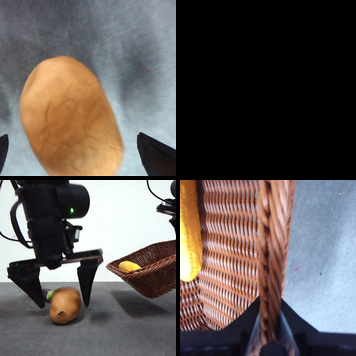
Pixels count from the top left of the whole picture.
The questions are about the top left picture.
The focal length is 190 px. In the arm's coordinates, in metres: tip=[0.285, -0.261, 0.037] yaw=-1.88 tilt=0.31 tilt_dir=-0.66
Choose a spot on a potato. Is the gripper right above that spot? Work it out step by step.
Potato: at (71, 126)
Where the gripper would land: (73, 139)
Offset right in the image ≈ -0.003 m
Offset up in the image ≈ 0.014 m
Image right, in the arm's axes = (cos(yaw), sin(yaw)) = (cos(-1.88), sin(-1.88)) = (-0.304, -0.953)
Image up, in the arm's axes = (-sin(yaw), cos(yaw)) = (0.953, -0.304)
Move = offset right * image right + offset up * image up = -0.003 * (-0.304, -0.953) + 0.014 * (0.953, -0.304) = (0.014, -0.001) m
Goal = tip + move = (0.285, -0.261) + (0.014, -0.001) = (0.299, -0.262) m
Distance to move = sqrt(0.014^2 + (-0.001)^2) = 0.014 m
Lined up (within 0.02 m)? 0.014 < 0.02, so yes
